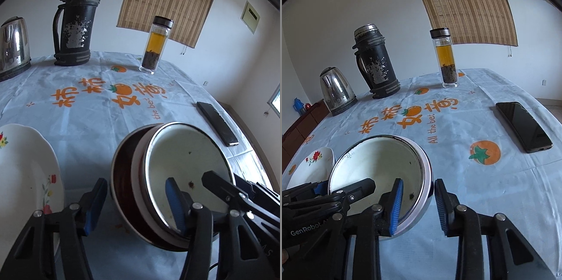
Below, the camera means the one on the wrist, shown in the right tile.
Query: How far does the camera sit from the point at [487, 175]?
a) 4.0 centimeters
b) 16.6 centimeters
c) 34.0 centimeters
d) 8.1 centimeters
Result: b)
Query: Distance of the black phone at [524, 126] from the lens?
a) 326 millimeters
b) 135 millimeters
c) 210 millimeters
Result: c)
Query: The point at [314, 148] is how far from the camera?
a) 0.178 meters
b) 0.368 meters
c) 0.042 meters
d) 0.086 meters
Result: b)
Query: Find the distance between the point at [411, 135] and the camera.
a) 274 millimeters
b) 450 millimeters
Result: a)
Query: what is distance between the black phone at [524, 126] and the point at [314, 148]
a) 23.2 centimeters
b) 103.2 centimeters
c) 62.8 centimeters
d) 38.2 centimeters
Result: c)
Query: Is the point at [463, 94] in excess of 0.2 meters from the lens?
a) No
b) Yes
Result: b)
